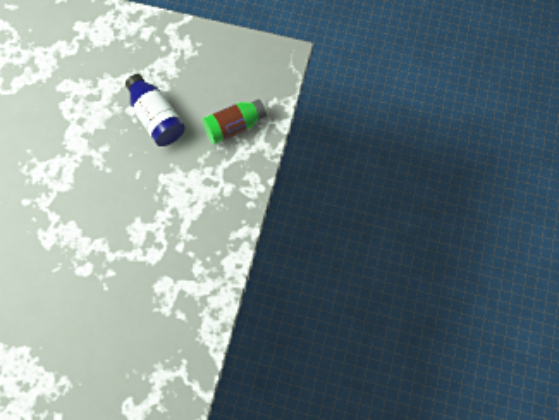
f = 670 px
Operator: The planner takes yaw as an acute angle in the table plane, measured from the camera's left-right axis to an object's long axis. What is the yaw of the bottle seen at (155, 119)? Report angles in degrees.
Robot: 56
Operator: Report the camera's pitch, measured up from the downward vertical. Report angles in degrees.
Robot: 22
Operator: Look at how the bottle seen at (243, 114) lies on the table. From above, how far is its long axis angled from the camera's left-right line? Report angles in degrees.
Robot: 27
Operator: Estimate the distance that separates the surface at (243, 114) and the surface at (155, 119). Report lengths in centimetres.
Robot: 13.2
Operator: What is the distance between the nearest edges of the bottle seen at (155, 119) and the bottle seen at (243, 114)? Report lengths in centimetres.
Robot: 2.9
